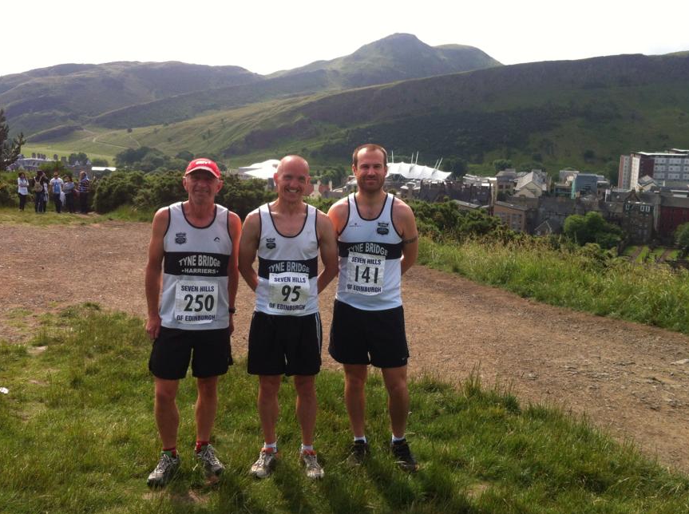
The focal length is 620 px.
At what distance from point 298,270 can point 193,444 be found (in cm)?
142

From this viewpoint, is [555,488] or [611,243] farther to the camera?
[611,243]

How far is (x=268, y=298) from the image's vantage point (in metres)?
3.62

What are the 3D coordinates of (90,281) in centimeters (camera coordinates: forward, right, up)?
(957, -386, -37)

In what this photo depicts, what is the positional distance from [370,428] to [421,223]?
41.5 ft

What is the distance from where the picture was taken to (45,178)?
19.9 meters

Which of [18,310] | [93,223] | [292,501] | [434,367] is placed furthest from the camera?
[93,223]

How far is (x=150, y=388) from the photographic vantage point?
506cm

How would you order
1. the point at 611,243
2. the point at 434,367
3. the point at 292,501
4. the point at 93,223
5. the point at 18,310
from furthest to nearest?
the point at 611,243 > the point at 93,223 > the point at 18,310 > the point at 434,367 > the point at 292,501

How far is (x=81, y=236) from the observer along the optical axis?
47.0ft

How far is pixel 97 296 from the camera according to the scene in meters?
8.59

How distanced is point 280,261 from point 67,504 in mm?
1691

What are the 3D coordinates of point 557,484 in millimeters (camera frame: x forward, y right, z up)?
(3723, 1273, -1356)

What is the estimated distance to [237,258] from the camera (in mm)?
3775

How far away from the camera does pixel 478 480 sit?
3787mm

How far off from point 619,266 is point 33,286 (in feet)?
28.2

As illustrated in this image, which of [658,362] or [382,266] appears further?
[658,362]

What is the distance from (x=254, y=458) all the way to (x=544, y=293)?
6.04 metres

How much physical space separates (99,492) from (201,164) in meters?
1.90

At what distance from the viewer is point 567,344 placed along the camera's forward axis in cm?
680

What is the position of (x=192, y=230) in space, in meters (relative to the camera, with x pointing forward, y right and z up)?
(3.63, -0.88, 0.16)

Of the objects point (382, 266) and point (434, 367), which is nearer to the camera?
point (382, 266)

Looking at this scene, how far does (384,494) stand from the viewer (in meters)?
3.57
